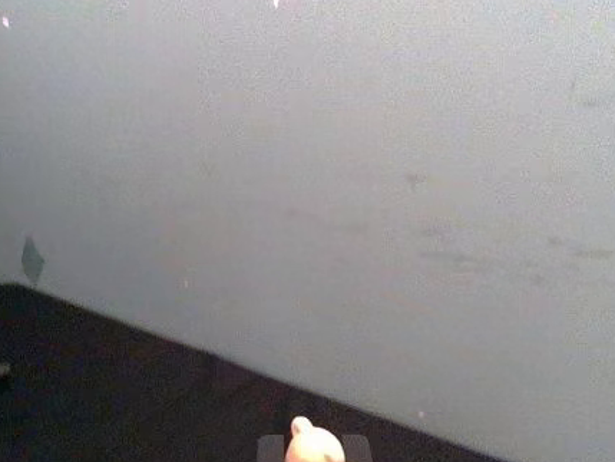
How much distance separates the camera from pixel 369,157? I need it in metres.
Approximately 0.466 m.
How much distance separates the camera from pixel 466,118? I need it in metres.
Approximately 0.414 m.
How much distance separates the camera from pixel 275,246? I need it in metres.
Approximately 0.544 m.
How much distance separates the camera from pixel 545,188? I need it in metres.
Approximately 0.393 m.
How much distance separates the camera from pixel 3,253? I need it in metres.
Approximately 0.869 m.
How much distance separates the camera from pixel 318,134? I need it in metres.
Approximately 0.488 m.
